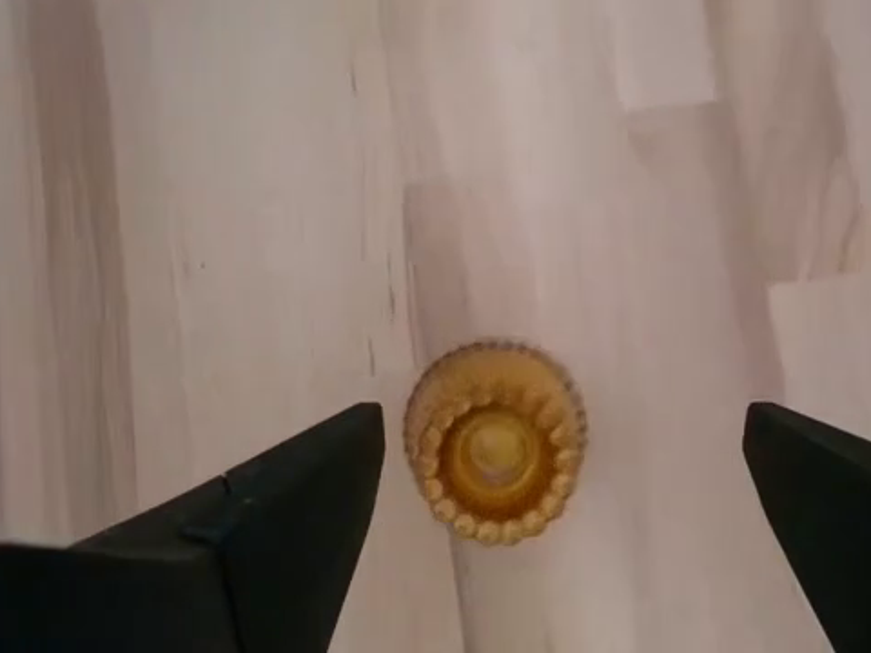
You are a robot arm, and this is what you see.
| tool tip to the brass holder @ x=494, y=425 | 0.03 metres |
